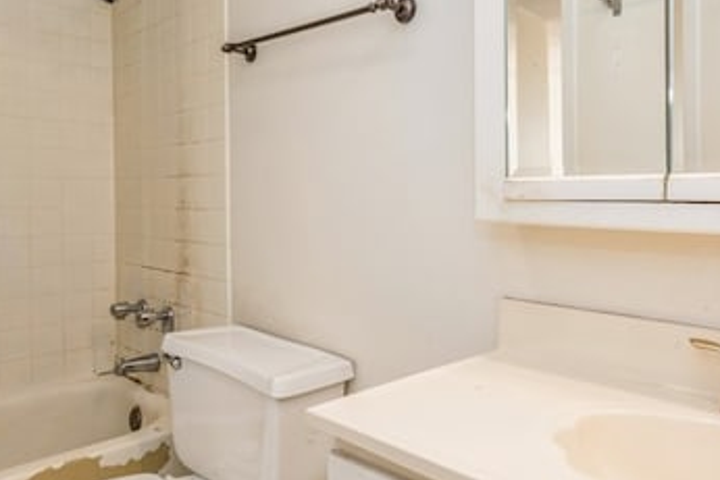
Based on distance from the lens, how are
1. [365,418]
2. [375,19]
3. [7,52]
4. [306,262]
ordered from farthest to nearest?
[7,52], [306,262], [375,19], [365,418]

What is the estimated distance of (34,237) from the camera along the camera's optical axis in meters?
2.28

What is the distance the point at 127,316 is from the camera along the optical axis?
230cm

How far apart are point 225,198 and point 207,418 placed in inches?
24.0

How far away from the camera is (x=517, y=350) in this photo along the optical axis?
43.6 inches

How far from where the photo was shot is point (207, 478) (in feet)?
5.09

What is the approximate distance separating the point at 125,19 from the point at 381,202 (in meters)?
1.49

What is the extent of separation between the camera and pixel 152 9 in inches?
83.1

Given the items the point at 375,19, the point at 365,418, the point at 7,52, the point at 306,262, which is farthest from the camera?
the point at 7,52

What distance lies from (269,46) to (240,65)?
0.15m

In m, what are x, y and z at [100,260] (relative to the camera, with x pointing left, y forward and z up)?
(0.98, 2.44, -0.07)

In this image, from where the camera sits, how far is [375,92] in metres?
1.35

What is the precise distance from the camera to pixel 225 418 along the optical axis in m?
1.47

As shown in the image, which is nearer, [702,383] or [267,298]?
[702,383]

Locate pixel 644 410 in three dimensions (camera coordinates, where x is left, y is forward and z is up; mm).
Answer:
(-387, 886, -227)

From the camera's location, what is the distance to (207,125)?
1882mm

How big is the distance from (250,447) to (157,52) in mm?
1362

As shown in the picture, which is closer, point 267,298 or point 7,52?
point 267,298

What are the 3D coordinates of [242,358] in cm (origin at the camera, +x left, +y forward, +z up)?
(26, 145, -25)

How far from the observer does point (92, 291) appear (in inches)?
95.6

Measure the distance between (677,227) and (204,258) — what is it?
140 centimetres

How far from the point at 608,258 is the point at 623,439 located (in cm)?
27

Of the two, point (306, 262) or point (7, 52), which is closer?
point (306, 262)
